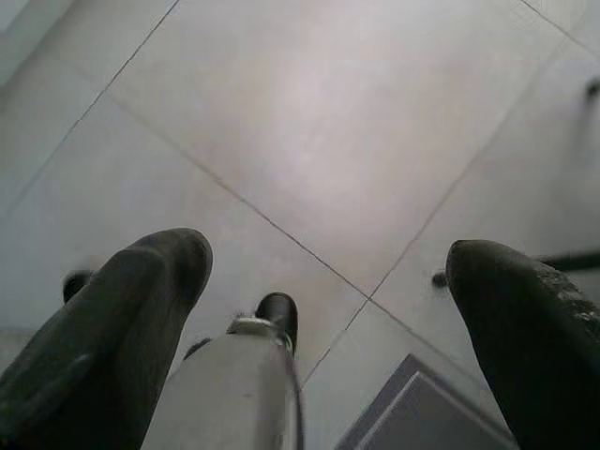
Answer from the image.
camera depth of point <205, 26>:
64.8 centimetres
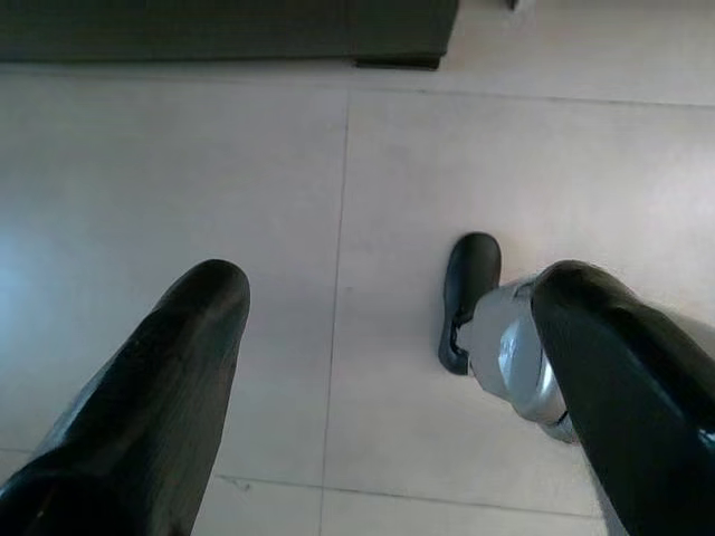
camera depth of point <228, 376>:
9.2 centimetres
